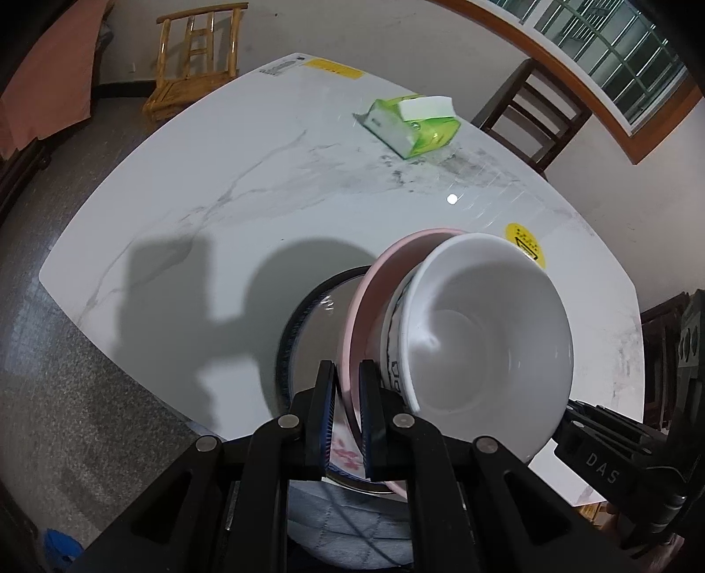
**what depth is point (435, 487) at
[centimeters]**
5.0 centimeters

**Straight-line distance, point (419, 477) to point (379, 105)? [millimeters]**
412 millimeters

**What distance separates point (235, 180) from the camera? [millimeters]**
271 millimeters

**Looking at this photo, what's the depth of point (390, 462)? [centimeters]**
6.5 centimeters

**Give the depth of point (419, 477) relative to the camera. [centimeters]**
5.4 centimeters

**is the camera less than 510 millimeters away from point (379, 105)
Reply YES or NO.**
YES

